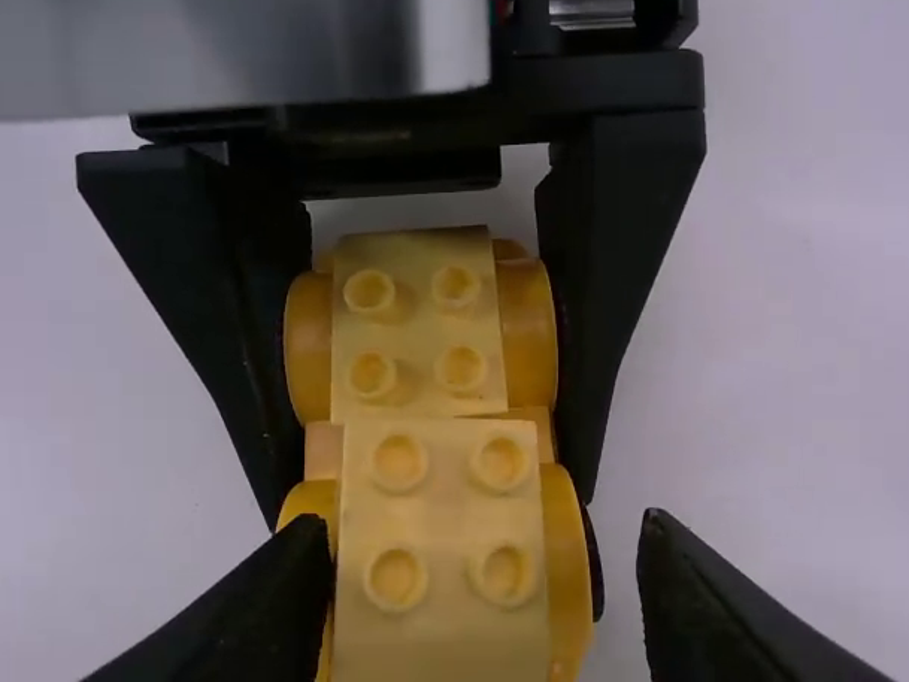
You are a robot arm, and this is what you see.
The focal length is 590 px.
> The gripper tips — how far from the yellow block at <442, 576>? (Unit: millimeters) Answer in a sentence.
From the end effector fingertips to the yellow block at <442, 576> it is 9 millimeters.
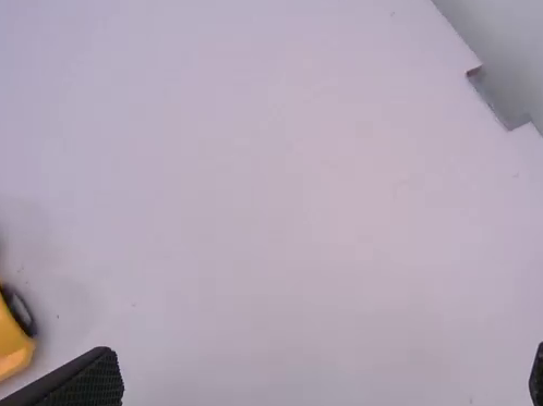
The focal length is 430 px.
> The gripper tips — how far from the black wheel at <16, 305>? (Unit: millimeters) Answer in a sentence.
From the end effector fingertips to the black wheel at <16, 305> it is 164 millimeters.
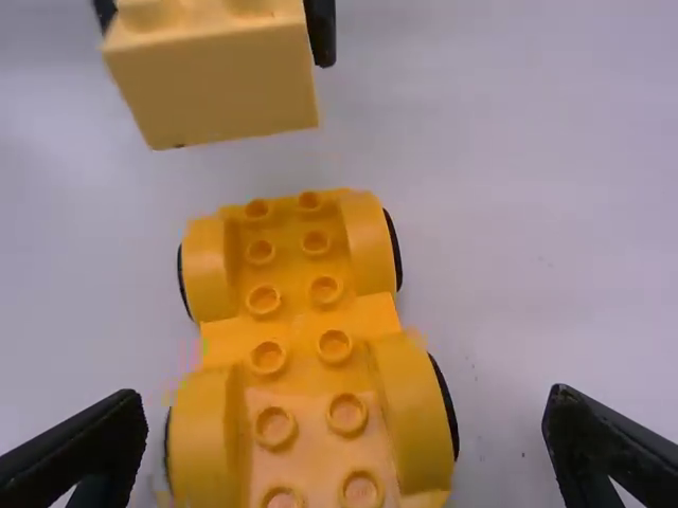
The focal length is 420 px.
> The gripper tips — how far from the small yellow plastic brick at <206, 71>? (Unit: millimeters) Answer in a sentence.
From the end effector fingertips to the small yellow plastic brick at <206, 71> it is 74 millimeters.
